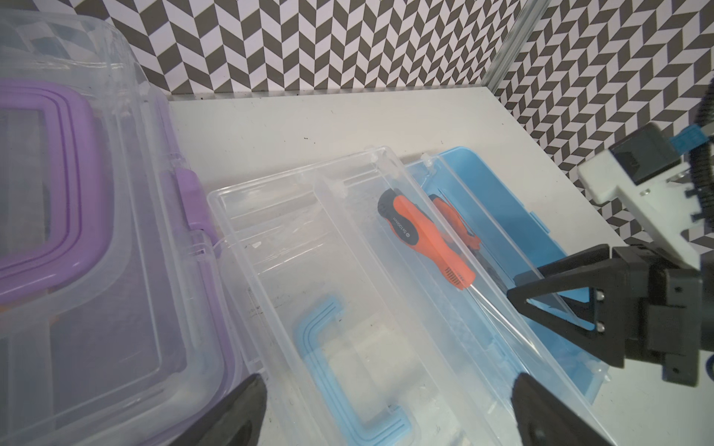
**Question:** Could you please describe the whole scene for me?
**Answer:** Several clear plastic containers sit on a white surface, with coloured parts in purple and blue and some orange-handled tools among them. A black robot gripper reaches in from the right. The walls behind have a black, white and grey geometric pattern.

**Question:** Checking: how far is the spot at x=621, y=196 from my camera right now in inches? Digits only.
**Answer:** 6.8

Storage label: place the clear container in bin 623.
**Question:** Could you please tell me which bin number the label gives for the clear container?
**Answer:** The label says the clear container goes in bin 623.

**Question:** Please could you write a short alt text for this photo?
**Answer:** A black robot gripper reaching toward clear plastic containers and orange-handled tools on a white table.

**Question:** For the log: distance between the blue handle at x=318, y=367 and the point at x=77, y=193 in inches? Digits only.
**Answer:** 7.8

**Question:** From the camera, how far is the blue handle at x=318, y=367 in inches? Digits only.
**Answer:** 9.1

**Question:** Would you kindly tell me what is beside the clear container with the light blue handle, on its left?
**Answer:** A clear plastic container with purple trim is to its left.

